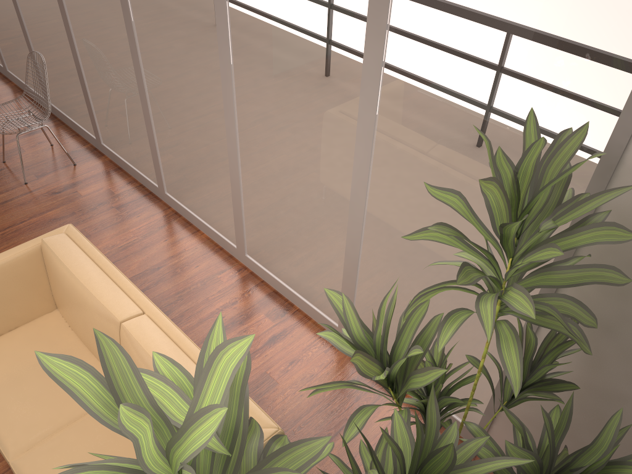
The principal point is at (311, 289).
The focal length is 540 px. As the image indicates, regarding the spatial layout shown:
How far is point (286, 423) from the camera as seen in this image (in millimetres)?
3070

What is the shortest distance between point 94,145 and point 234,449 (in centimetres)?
466

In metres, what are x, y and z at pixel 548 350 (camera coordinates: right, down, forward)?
(0.80, 0.20, 1.84)

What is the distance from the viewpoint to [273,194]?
3.24 m

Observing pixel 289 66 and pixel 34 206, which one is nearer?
pixel 289 66

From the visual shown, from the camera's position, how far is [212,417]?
2.43 feet

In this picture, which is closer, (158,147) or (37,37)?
(158,147)

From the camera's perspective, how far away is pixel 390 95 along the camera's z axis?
2.24m

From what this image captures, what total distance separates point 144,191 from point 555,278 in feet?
12.4

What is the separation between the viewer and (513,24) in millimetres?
1740

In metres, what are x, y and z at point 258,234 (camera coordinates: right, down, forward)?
(-0.35, -0.36, 3.61)

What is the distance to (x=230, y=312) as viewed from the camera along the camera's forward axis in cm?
365

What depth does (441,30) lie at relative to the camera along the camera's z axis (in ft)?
6.34

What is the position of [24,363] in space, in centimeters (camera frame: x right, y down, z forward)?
(-147, 38, 279)

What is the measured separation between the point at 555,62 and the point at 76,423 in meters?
2.47

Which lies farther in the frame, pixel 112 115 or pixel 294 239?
pixel 112 115

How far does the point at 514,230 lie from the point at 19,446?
90.9 inches

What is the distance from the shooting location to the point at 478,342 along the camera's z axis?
257 cm

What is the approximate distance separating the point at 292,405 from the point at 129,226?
82.1 inches

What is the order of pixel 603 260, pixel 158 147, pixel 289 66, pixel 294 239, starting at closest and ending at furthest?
pixel 603 260 < pixel 289 66 < pixel 294 239 < pixel 158 147

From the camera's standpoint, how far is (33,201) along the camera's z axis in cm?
446

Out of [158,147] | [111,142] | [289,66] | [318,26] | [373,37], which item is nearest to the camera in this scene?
[373,37]

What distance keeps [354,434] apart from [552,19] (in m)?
1.39
